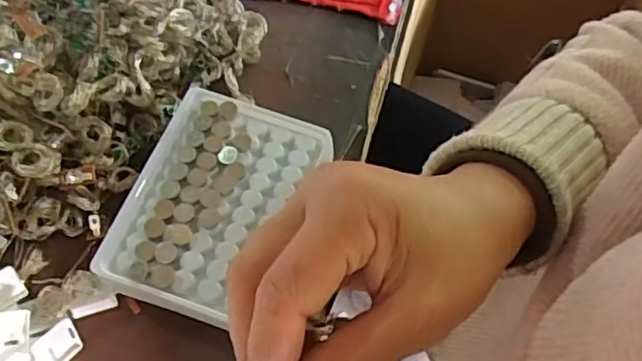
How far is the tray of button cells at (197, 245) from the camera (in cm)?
35.0
